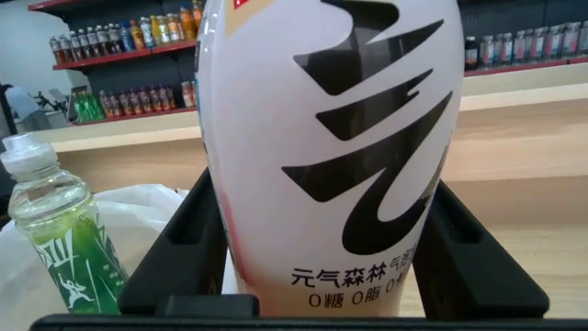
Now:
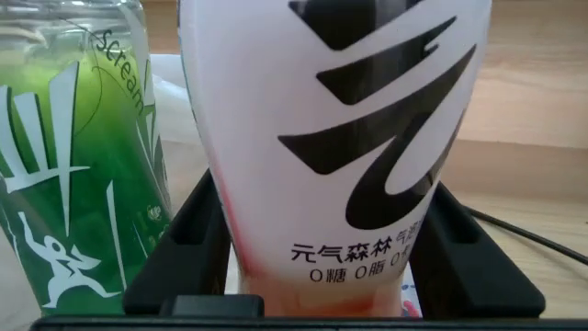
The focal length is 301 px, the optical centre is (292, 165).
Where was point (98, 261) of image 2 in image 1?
[85, 287]
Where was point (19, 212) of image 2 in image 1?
[58, 273]
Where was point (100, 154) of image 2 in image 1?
[82, 250]
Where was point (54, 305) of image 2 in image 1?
[72, 306]
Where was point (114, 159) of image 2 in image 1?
[87, 251]
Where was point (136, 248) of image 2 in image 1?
[99, 281]
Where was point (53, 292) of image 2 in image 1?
[71, 301]
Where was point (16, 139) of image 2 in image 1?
[56, 251]
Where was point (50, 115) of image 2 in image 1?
[65, 243]
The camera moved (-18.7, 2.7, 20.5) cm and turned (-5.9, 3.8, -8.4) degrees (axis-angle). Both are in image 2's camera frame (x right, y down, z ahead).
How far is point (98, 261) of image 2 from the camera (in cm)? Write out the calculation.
In image 1: (85, 287)
Lens distortion: small
Corrected for the turn = (85, 287) rotated by (5.9, -3.8, 8.4) degrees = (47, 224)
Parallax in x = 47 - 98 = -51 px
Pixels from centre = 47 - 292 = -245 px
Depth = (focal length * move right - pixels from centre * move ahead) / parallax = (301 * (-18.7) - (-245) * 20.5) / (-51) = (-5628.7 - (-5022.5)) / (-51) = -606.2 / (-51) = 11.9 cm
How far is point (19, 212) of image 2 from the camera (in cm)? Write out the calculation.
In image 1: (58, 273)
Lens distortion: small
Corrected for the turn = (58, 273) rotated by (5.9, -3.8, 8.4) degrees = (19, 207)
Parallax in y = 207 - 212 = -5 px, too small to triangulate
Depth ~ 10.2 cm
